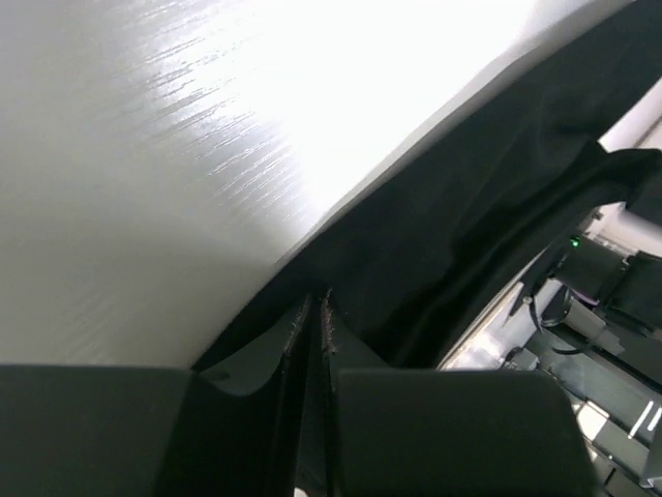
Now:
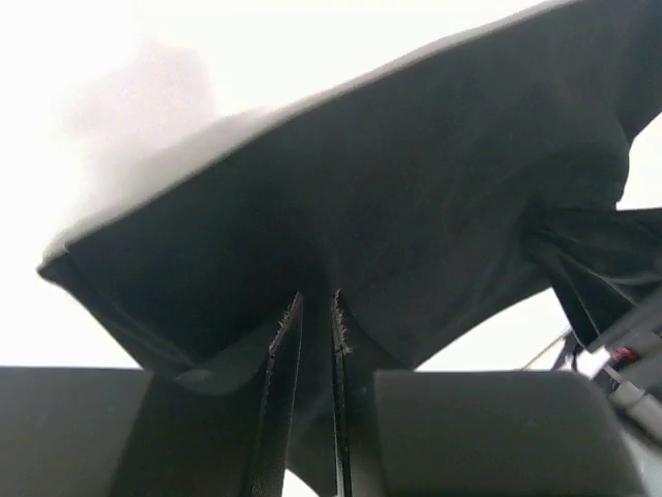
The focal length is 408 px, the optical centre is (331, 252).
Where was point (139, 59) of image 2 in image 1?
out of view
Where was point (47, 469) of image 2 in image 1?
on the gripper
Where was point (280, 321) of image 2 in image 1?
on the gripper
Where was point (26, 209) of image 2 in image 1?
out of view
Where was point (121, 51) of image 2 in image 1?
out of view
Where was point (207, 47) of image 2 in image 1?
out of view
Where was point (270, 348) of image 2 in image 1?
on the gripper
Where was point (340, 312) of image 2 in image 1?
on the gripper
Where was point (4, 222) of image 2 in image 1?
out of view
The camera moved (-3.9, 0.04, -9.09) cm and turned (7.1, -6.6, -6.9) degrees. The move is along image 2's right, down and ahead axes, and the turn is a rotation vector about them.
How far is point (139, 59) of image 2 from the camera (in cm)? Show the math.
Same point in image 1: out of view, so can't triangulate
Estimated depth: about 9.8 cm
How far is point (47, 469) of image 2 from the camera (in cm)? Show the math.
Same point in image 1: it moves with the camera, so can't triangulate
Estimated depth: about 2.9 cm
